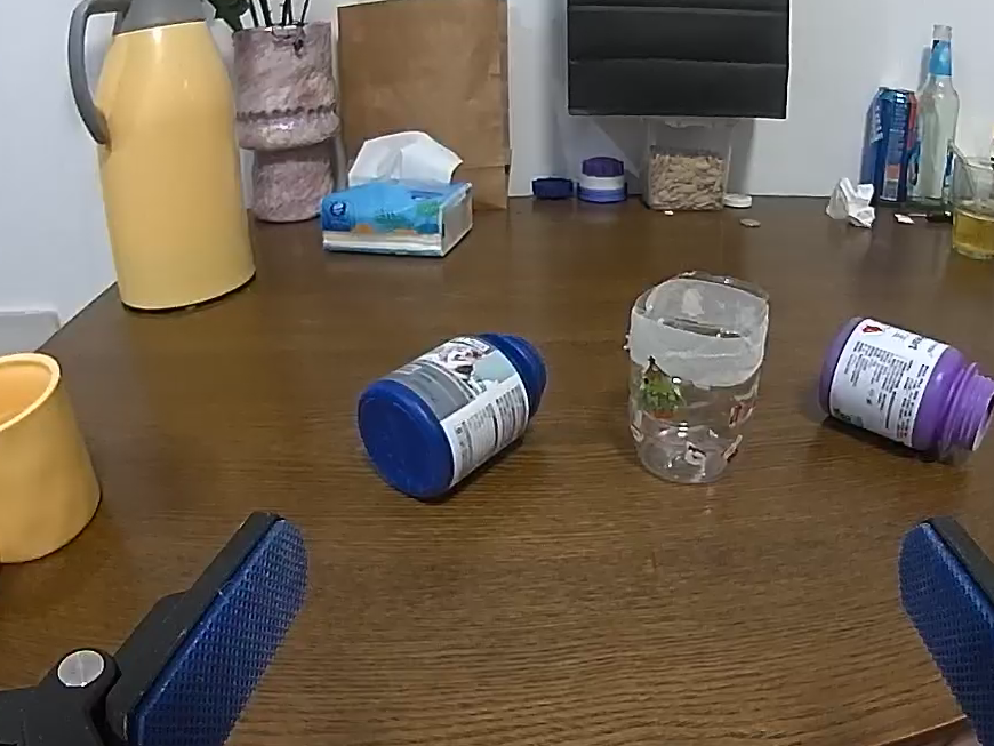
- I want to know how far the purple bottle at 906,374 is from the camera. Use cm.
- The purple bottle at 906,374 sits about 36.0 cm away.
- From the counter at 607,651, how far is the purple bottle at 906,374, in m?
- Close to 0.220 m.
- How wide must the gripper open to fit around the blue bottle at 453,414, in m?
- Around 0.062 m, I'd say.
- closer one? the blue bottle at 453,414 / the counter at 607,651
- That's the counter.
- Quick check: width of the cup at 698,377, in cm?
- Something like 6.4 cm.
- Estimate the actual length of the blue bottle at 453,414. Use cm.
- Somewhere around 10.6 cm.
